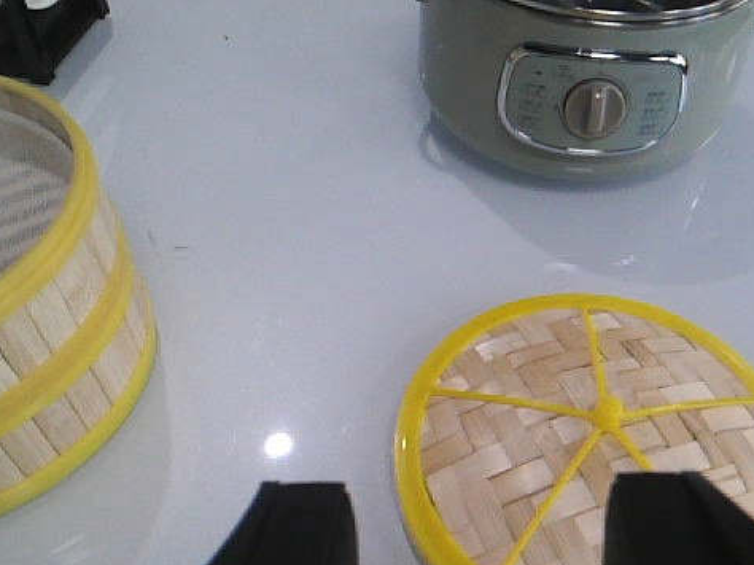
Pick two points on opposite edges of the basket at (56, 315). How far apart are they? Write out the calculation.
True size ≈ 19.4 cm
Opposite edges: (57, 104), (57, 483)
Size in pixels = 483 - 104 = 379 px
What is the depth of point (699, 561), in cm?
9.3
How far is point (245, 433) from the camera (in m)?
0.431
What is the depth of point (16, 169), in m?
0.425
